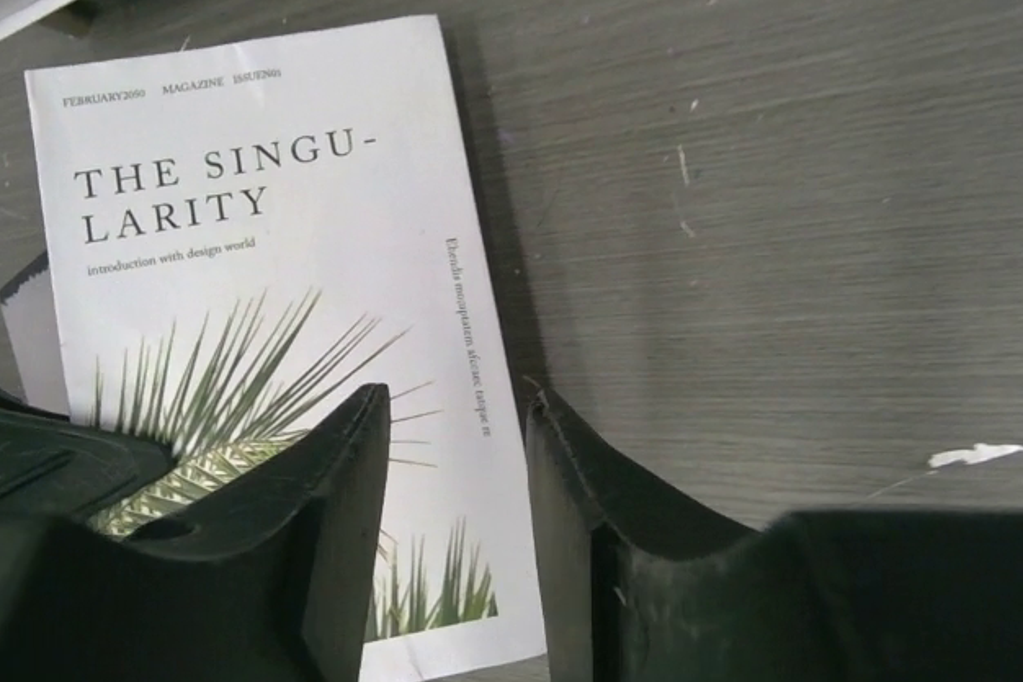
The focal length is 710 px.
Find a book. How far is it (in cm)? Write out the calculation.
Pixel: (267, 257)
Opposite edges: (68, 400), (500, 339)
Apparent size = sqrt((500 - 68)^2 + (400 - 339)^2) = 436 px
Actual size: about 17.2 cm
Depth = focal length * actual size / apparent size = 710 * 17.2 / 436 = 28.0 cm
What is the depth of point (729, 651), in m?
0.05
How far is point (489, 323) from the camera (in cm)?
29.1
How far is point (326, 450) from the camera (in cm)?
10.5
